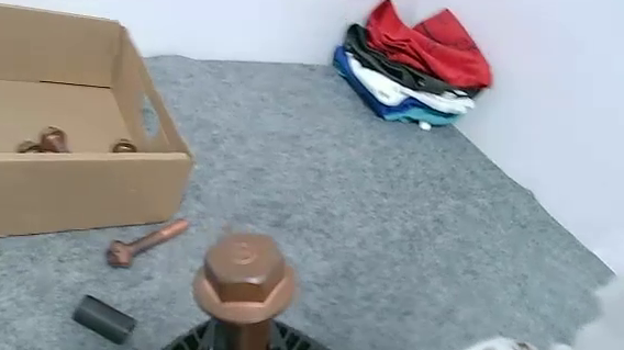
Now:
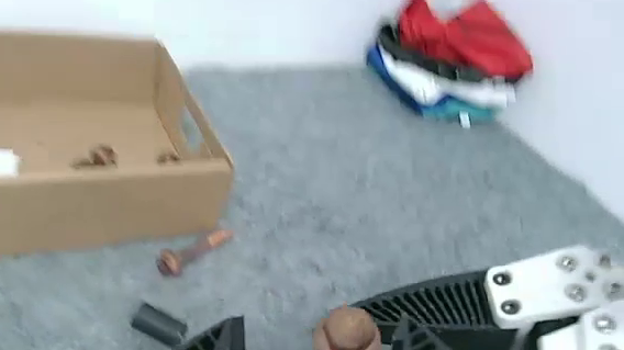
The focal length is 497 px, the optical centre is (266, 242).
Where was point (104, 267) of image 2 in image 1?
[46, 255]
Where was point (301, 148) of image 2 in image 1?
[262, 141]
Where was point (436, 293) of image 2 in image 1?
moved
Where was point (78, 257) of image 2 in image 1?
[16, 243]
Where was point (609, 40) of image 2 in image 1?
[565, 52]
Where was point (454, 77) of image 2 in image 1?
[417, 84]
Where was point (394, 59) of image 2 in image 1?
[360, 61]
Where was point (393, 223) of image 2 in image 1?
[352, 222]
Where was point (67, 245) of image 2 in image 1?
[5, 230]
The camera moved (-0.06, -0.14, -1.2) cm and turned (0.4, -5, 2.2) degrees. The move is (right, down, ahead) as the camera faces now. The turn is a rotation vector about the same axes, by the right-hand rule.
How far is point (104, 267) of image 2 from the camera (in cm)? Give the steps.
Same point in image 1: (46, 255)
Lens distortion: small
With the camera's turn undone = (46, 255) rotated by (-0.4, 5, -2.2) degrees = (97, 265)
Shift in x = 97 - 104 = -7 px, too small to triangulate
Depth by eye ≈ 30.0 cm
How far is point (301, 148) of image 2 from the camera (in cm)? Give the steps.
Same point in image 1: (262, 141)
Lens distortion: small
With the camera's turn undone = (262, 141) rotated by (-0.4, 5, -2.2) degrees = (302, 144)
Shift in y = 144 - 148 = -4 px, too small to triangulate
Depth by eye ≈ 45.0 cm
